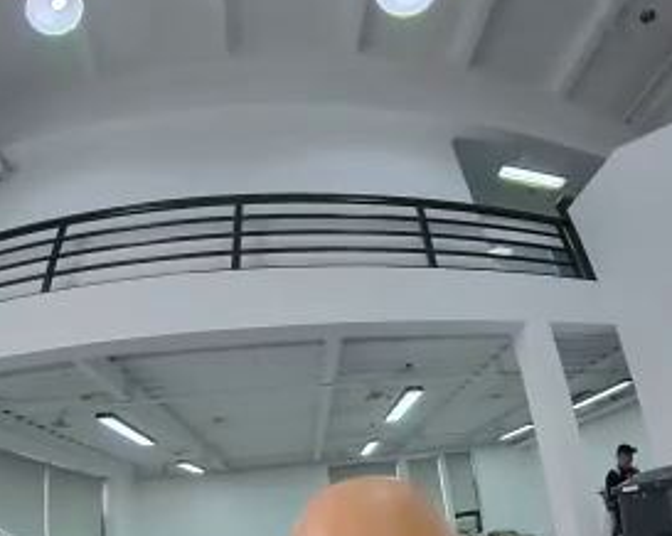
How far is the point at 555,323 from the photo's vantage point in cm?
254.5

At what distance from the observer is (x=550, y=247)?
3.249 meters

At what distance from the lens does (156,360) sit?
9.330ft

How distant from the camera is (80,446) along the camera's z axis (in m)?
4.519

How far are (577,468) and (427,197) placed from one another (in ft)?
8.537

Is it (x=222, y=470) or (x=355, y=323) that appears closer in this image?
(x=355, y=323)

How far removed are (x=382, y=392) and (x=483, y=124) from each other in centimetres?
314.7

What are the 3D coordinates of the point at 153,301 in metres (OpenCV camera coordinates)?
(-1.142, 0.152, 2.319)

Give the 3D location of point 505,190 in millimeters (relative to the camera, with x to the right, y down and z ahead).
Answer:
(2431, -1260, 5441)

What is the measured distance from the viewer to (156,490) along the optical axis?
5.468m

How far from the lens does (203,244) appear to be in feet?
9.352

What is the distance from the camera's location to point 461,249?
10.166 ft

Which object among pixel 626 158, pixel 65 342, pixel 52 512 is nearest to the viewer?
pixel 65 342

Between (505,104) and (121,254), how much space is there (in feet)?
14.418

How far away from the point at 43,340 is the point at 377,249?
2.385 m

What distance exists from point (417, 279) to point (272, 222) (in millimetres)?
1197

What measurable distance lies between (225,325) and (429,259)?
1596 mm

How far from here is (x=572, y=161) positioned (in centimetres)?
454.4

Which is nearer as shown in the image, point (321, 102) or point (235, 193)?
point (235, 193)

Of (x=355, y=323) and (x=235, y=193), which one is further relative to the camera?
(x=235, y=193)

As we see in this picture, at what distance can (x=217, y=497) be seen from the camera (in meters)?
5.541

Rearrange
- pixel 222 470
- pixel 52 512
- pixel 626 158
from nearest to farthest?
pixel 626 158
pixel 52 512
pixel 222 470

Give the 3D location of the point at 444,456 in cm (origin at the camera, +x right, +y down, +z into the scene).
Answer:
(192.1, 325.0, 580.5)
